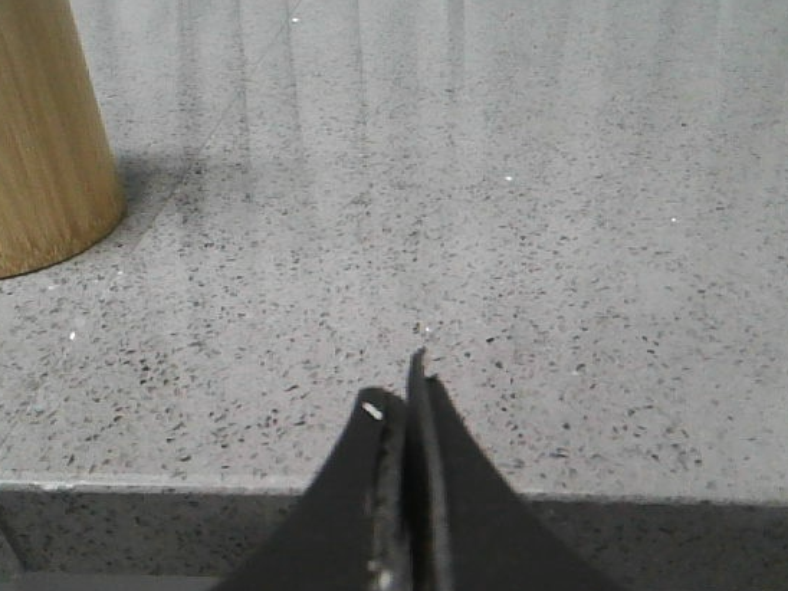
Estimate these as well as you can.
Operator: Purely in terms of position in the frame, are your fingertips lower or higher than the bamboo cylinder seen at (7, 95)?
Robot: Lower
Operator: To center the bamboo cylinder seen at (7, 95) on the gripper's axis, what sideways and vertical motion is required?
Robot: Left by 12.9 centimeters, then up by 3.5 centimeters
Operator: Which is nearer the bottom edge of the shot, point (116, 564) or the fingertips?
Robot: Point (116, 564)
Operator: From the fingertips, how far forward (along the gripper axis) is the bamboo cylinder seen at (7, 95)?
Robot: About 13.8 centimeters
